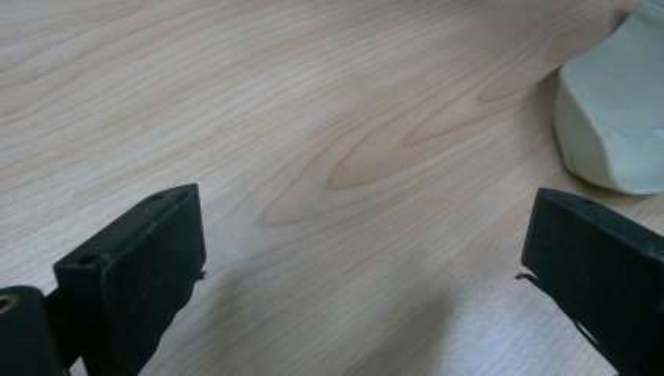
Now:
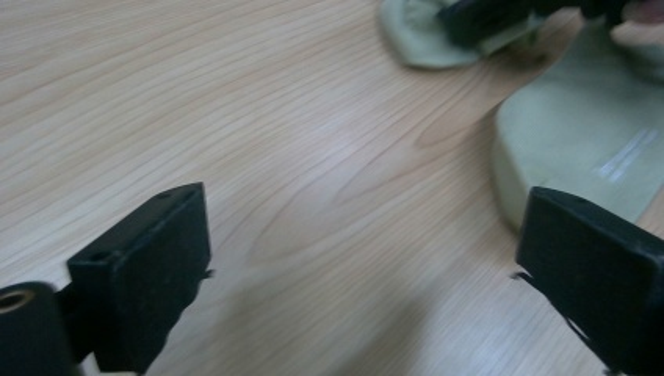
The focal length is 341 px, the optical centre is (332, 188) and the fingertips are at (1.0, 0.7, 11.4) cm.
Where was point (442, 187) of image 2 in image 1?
[505, 137]
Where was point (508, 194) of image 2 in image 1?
[571, 146]
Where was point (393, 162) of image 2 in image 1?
[457, 112]
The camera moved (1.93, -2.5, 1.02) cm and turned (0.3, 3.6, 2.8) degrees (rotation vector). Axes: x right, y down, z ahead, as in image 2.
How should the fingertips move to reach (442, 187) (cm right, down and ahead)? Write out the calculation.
In image 1: (505, 137)
Lens distortion: small
Without the rotation = (505, 137) rotated by (-0.3, -3.6, -2.8) degrees = (476, 133)
Parallax in y = 133 - 187 = -54 px
Pixels from centre = 133 - 188 = -55 px
Depth = (focal length · move down - pixels from centre · move ahead) / parallax = (341 · (-2.5) - (-55) · 1.02) / (-54) = (-852.5 - (-56.1)) / (-54) = -796.4 / (-54) = 14.7 cm
Right of the camera = (x - centre x) · depth / focal length = (442 - 332) · 14.7 / 341 = 4.7 cm
Down from the camera = (y - centre y) · depth / focal length = (187 - 188) · 14.7 / 341 = 0.0 cm
Offset = (right, down, depth) - fingertips = (4.7, 0.0, 14.7) - (1.0, 0.7, 11.4) = (3.7, -0.7, 3.3) cm
Between the fingers? no
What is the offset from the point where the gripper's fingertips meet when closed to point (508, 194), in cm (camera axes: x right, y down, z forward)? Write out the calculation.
In image 1: (571, 146)
Lens distortion: small
Without the rotation = (571, 146) rotated by (-0.3, -3.6, -2.8) degrees = (538, 139)
Parallax in y = 139 - 194 = -55 px
Pixels from centre = 139 - 188 = -49 px
Depth = (focal length · move down - pixels from centre · move ahead) / parallax = (341 · (-2.5) - (-49) · 1.02) / (-55) = (-852.5 - (-49.98)) / (-55) = -802.52 / (-55) = 14.6 cm
Right of the camera = (x - centre x) · depth / focal length = (508 - 332) · 14.6 / 341 = 7.5 cm
Down from the camera = (y - centre y) · depth / focal length = (194 - 188) · 14.6 / 341 = 0.3 cm
Offset = (right, down, depth) - fingertips = (7.5, 0.3, 14.6) - (1.0, 0.7, 11.4) = (6.5, -0.4, 3.2) cm
Between the fingers? no
